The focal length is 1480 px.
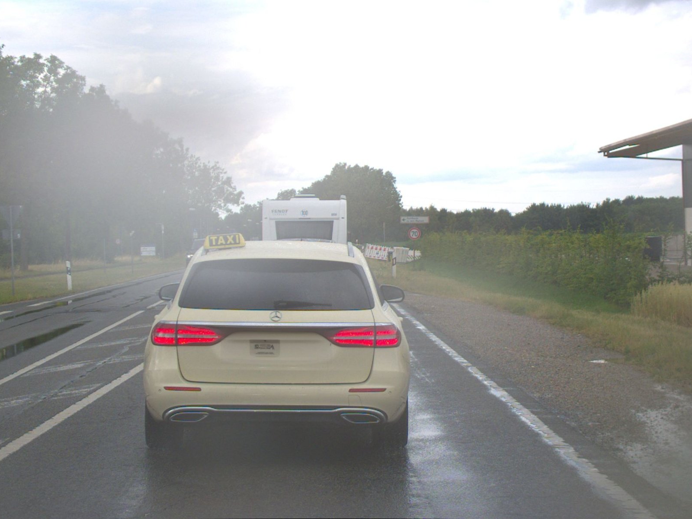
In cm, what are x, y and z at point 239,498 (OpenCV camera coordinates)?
(-64, 143, 892)

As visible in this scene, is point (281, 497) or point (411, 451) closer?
point (281, 497)

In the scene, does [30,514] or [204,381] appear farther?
[204,381]

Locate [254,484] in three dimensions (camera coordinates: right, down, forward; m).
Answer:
(-0.57, 1.39, 9.22)

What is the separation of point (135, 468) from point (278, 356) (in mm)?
1239

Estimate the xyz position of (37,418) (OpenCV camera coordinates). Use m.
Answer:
(-2.59, 1.32, 12.41)

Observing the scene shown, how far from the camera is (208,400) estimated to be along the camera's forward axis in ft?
30.5

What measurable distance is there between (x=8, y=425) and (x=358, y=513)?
4.40 metres

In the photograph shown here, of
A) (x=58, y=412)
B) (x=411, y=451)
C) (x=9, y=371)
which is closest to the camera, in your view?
(x=411, y=451)

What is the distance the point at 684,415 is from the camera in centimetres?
1308

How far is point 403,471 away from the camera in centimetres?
957

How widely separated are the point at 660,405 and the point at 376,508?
5863mm

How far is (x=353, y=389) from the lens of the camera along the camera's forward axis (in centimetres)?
938

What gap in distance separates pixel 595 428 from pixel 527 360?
22.7ft

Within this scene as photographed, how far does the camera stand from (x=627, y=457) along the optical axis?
1066 cm

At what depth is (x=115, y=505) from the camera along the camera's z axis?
342 inches

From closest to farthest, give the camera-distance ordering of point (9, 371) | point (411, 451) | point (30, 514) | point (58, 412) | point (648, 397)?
point (30, 514) → point (411, 451) → point (58, 412) → point (648, 397) → point (9, 371)

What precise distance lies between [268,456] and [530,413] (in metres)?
3.70

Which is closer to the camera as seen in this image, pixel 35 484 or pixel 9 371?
pixel 35 484

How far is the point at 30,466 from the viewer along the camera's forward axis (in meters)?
9.80

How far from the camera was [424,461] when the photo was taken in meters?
9.33

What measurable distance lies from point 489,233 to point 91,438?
5891 cm

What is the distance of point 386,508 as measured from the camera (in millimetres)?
8670
